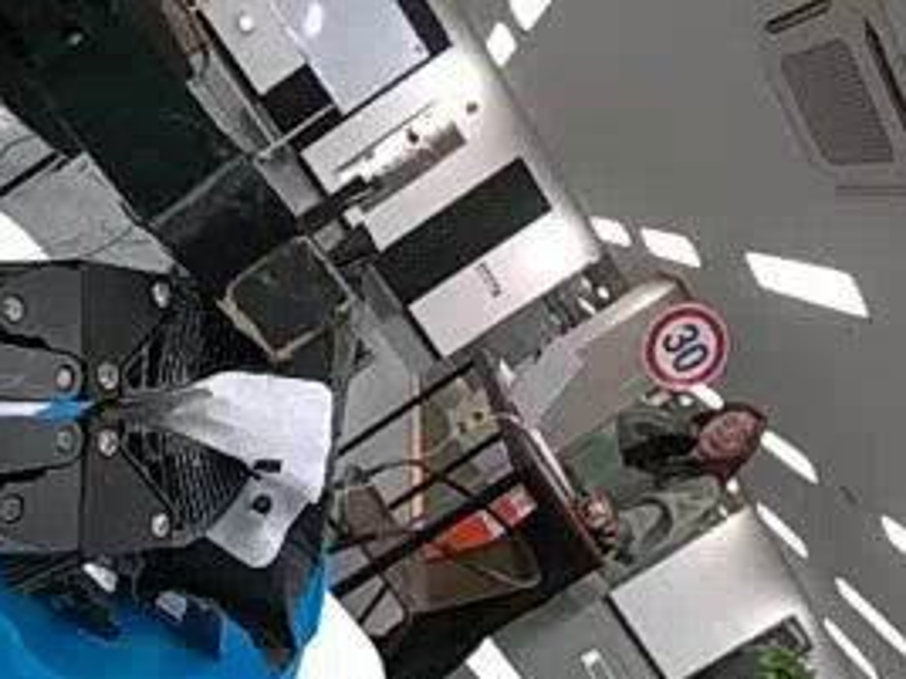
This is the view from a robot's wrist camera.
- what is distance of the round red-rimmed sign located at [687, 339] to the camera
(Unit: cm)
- 392.0 cm
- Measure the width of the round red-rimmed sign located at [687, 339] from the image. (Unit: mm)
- 425 mm
